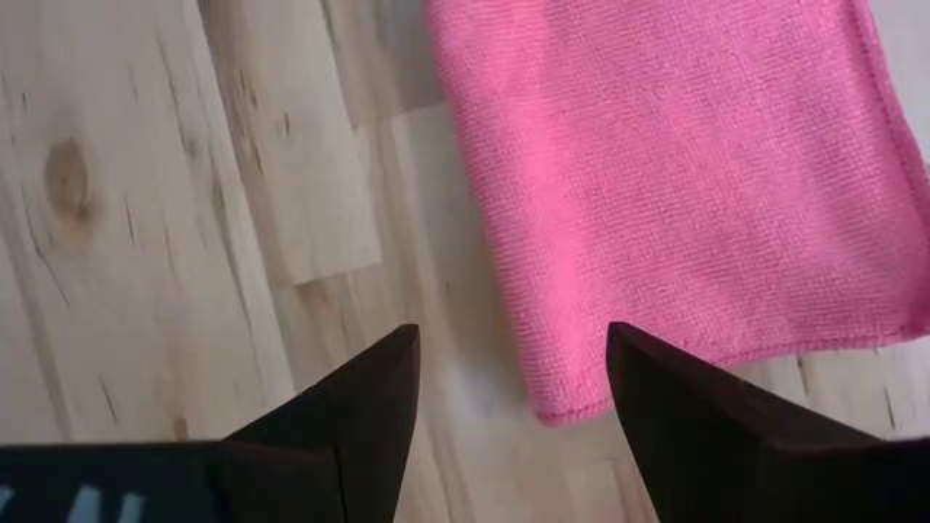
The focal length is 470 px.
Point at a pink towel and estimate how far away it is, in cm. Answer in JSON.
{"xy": [689, 147], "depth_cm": 16.2}
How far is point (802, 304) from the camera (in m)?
0.161
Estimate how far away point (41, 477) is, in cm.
3.5
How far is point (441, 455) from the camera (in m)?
0.170
